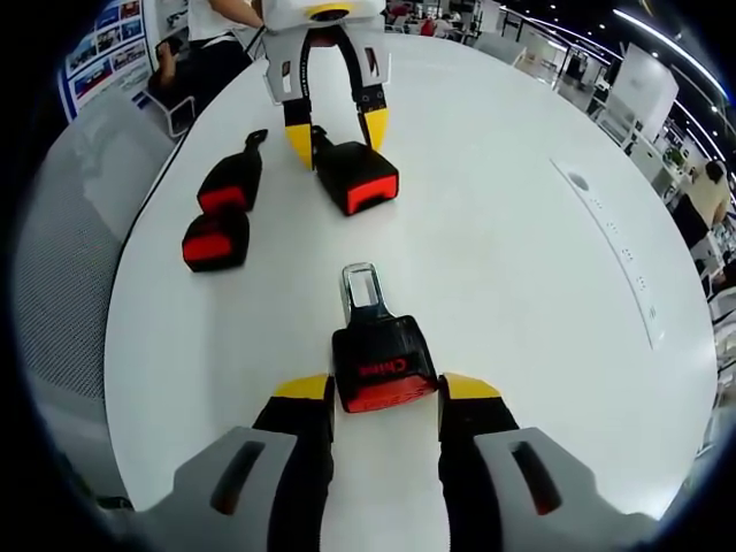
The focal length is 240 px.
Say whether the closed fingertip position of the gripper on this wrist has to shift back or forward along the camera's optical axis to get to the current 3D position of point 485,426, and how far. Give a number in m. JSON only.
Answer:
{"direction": "back", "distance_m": 0.062}

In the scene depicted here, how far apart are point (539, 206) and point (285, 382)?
0.921 feet

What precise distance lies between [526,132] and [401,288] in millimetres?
371

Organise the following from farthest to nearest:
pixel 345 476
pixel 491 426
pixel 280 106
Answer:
pixel 280 106 > pixel 345 476 > pixel 491 426

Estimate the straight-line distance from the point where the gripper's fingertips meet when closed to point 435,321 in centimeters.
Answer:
5.3

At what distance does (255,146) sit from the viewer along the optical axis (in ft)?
0.77

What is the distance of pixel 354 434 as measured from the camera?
117 millimetres

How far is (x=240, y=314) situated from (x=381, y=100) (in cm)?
20.0

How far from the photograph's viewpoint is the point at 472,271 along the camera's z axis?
0.558 feet

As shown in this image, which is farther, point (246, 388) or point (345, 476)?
point (246, 388)

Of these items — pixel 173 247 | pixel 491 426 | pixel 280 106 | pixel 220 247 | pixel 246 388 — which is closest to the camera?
pixel 491 426

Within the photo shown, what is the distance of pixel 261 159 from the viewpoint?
0.697ft

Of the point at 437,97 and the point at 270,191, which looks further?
the point at 437,97

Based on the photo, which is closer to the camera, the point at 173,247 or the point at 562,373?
the point at 562,373

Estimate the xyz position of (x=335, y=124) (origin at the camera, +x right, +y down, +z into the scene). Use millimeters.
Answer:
(-51, -189, 265)

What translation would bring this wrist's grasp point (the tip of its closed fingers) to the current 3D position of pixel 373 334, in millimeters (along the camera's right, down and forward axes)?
(-6, -29, 4)

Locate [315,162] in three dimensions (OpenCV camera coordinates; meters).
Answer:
(-0.053, -0.099, 0.196)

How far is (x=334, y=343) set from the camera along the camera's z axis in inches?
5.15

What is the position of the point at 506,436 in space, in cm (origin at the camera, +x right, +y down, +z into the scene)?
(4.0, 5.0, 5.5)

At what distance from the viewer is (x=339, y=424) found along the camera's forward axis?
119mm

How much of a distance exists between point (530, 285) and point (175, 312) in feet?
0.93

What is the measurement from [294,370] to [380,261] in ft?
0.30

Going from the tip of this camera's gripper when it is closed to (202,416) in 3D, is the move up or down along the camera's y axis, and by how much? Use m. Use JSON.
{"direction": "down", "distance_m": 0.033}

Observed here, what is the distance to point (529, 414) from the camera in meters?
0.12

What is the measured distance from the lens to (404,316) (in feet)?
0.45

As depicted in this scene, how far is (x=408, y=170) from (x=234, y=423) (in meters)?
0.25

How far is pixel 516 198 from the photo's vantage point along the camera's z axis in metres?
0.21
